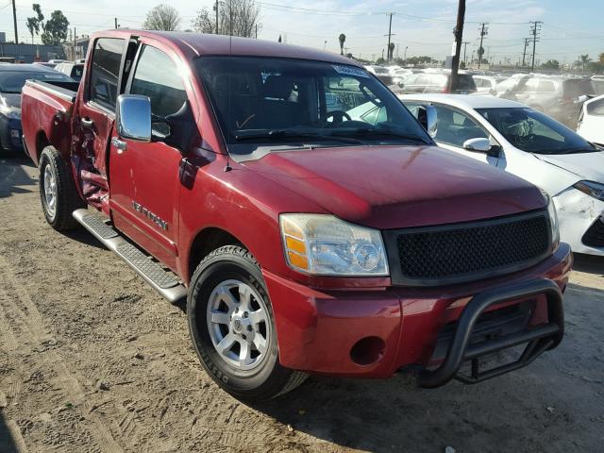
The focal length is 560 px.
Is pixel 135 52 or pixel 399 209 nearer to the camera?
pixel 399 209

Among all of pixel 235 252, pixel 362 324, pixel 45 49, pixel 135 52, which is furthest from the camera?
pixel 45 49

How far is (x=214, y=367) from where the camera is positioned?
9.92ft

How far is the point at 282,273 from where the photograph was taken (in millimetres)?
2480

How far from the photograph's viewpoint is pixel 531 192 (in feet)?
9.67

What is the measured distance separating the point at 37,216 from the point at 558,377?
555cm

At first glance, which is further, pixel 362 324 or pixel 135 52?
pixel 135 52

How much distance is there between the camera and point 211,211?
2.94m

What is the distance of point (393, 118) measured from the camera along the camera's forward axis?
3.98 m

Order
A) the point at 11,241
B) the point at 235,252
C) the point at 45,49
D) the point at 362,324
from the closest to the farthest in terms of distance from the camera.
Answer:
the point at 362,324 < the point at 235,252 < the point at 11,241 < the point at 45,49

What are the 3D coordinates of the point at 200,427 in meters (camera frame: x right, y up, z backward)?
(-0.51, -1.02, -2.80)

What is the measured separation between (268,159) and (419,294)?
43.1 inches

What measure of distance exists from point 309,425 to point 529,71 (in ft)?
215

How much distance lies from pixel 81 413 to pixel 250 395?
87cm

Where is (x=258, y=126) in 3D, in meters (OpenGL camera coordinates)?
(-0.27, 0.60, -3.35)

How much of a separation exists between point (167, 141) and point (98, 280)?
1764 millimetres

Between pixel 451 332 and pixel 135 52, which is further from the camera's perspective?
pixel 135 52

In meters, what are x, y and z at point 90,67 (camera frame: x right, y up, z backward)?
(-1.88, 1.41, -4.94)

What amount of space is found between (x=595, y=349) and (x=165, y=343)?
2947mm

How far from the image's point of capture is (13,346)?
3477mm

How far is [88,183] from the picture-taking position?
4.98m

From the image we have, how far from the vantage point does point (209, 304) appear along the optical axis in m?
3.04

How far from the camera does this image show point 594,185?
5.43 meters
